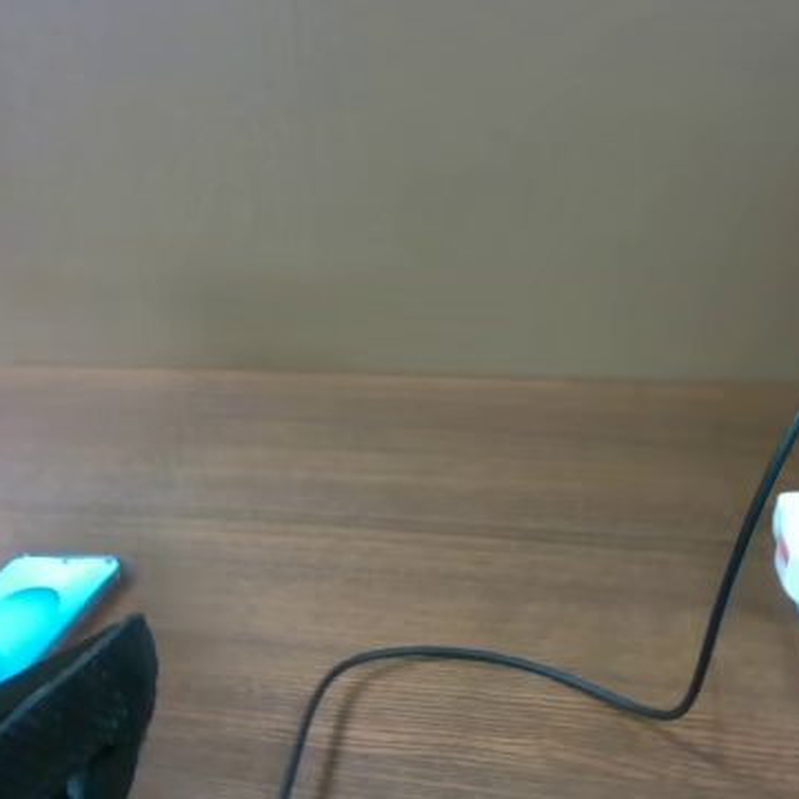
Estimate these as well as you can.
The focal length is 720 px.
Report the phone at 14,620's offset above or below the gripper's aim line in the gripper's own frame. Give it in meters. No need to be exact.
You'd move 0.18 m down.
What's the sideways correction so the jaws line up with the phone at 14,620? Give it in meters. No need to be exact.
Approximately 0.25 m to the left.
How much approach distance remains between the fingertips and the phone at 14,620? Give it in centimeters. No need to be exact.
Approximately 21 cm.
